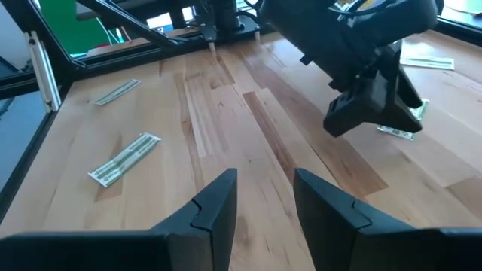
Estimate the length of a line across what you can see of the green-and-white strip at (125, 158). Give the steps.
True size ~ 9.0 cm
Edge pixels: (97, 180), (156, 136)
Size in the image = sqrt((156 - 97)**2 + (180 - 136)**2) = 74 px
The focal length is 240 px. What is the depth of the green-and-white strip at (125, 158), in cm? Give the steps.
Distance from the camera = focal length * true size / size in the image = 240 * 9.0 / 74 = 29.2 cm
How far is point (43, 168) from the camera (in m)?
0.324
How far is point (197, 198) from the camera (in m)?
0.075
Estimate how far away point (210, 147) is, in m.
0.313
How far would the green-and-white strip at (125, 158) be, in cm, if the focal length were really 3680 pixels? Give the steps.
Distance from the camera = focal length * true size / size in the image = 3680 * 9.0 / 74 = 447.6 cm
